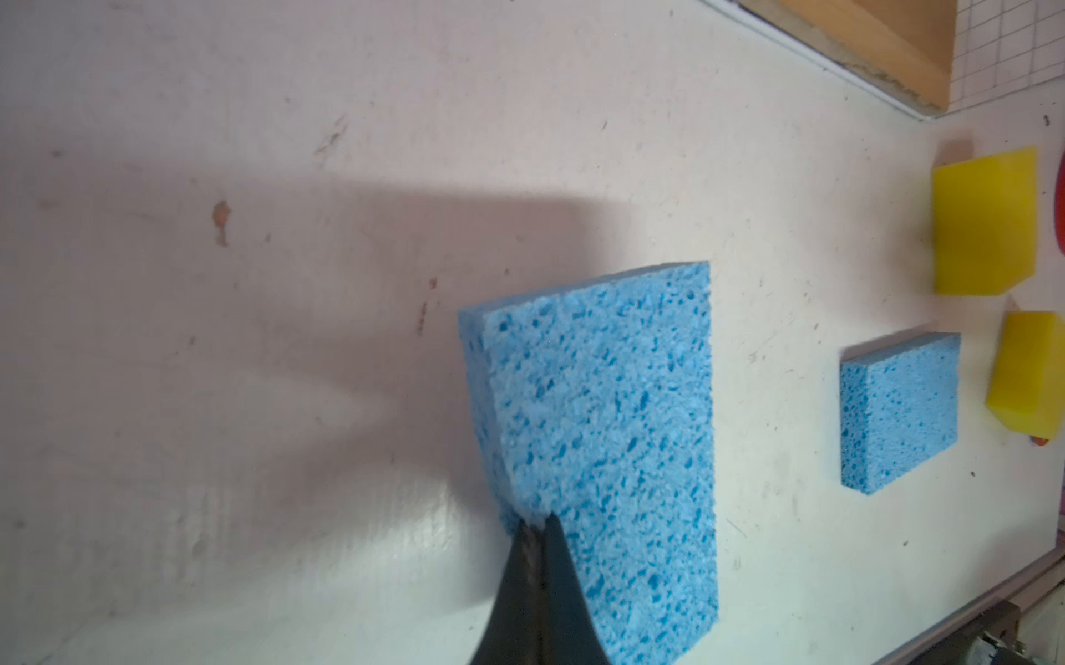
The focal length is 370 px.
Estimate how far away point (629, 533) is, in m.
0.11
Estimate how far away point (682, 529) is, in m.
0.12
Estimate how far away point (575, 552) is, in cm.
9.6
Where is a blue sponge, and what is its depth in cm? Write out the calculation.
Pixel: (896, 384)
Opposite edges: (900, 344), (900, 476)
Span in the image = 476 - 344 = 132 px
Physical span: about 7.9 cm
Depth = focal length * physical span / span in the image = 370 * 7.9 / 132 = 22.1 cm
